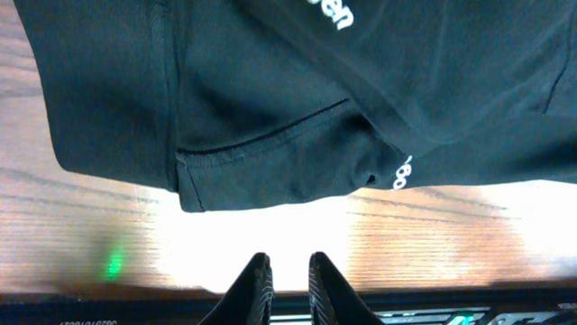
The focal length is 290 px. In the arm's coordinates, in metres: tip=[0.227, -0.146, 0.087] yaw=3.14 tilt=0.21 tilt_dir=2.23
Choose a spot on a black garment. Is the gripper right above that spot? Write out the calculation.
Black garment: pixel (235, 104)
Spot straight below the gripper: (271, 148)
Offset right in the image ≈ -0.017 m
Offset up in the image ≈ 0.023 m
Image right, in the arm's axes = (cos(yaw), sin(yaw)) = (cos(3.14), sin(3.14)) = (-1.000, 0.002)
Image up, in the arm's axes = (-sin(yaw), cos(yaw)) = (-0.002, -1.000)
Move = offset right · image right + offset up · image up = -0.017 · (-1.000, 0.002) + 0.023 · (-0.002, -1.000) = (0.017, -0.023) m
Goal = tip + move = (0.227, -0.146) + (0.017, -0.023) = (0.244, -0.169) m
Distance to move = √(0.017² + (-0.023)²) = 0.029 m
Lined up (within 0.02 m)? 0.029 ≥ 0.02, so no
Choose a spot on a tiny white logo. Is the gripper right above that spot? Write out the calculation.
Tiny white logo: pixel (403, 171)
Spot straight below the gripper: (271, 148)
Offset right in the image ≈ 0.079 m
Offset up in the image ≈ -0.023 m
Image right, in the arm's axes = (cos(yaw), sin(yaw)) = (cos(3.14), sin(3.14)) = (-1.000, 0.002)
Image up, in the arm's axes = (-sin(yaw), cos(yaw)) = (-0.002, -1.000)
Move = offset right · image right + offset up · image up = 0.079 · (-1.000, 0.002) + (-0.023) · (-0.002, -1.000) = (-0.079, 0.023) m
Goal = tip + move = (0.227, -0.146) + (-0.079, 0.023) = (0.148, -0.123) m
Distance to move = √((-0.079)² + 0.023²) = 0.082 m
Lined up (within 0.02 m)? 0.082 ≥ 0.02, so no
